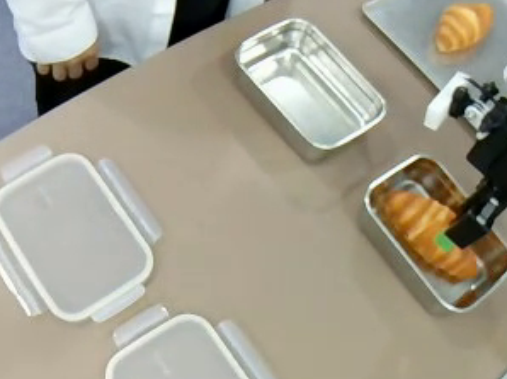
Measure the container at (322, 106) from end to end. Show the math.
True span ≈ 18.5 cm
Edges: (260, 33), (352, 140)
Span in pixels = √((352 − 260)² + (140 − 33)²) = 141 px
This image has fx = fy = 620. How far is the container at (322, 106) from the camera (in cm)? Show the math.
Distance = focal length × true span / span in pixels = 620 × 18.5 / 141 = 81.3 cm
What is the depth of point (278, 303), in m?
0.697
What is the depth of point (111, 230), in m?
0.676
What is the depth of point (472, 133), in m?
0.843
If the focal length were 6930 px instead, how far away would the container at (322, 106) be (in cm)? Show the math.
Distance = focal length × true span / span in pixels = 6930 × 18.5 / 141 = 909.3 cm
